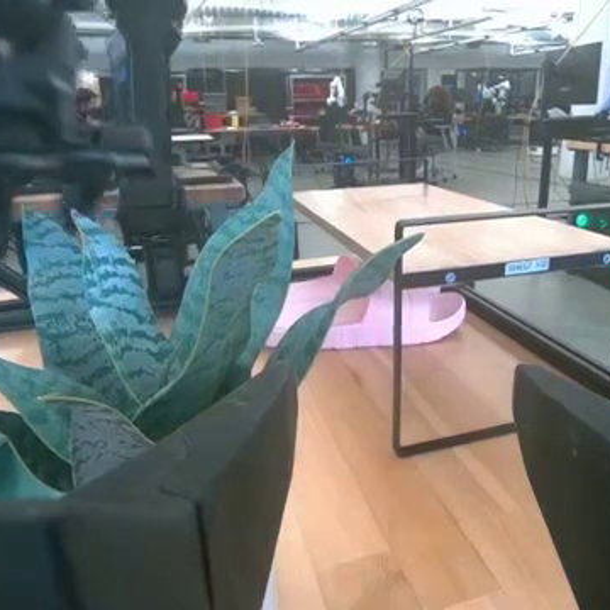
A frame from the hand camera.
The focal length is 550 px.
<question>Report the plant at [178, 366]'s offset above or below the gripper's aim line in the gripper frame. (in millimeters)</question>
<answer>Down 23mm</answer>
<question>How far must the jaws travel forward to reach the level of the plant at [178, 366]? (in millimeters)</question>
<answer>59mm</answer>
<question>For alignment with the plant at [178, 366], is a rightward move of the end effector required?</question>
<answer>No</answer>
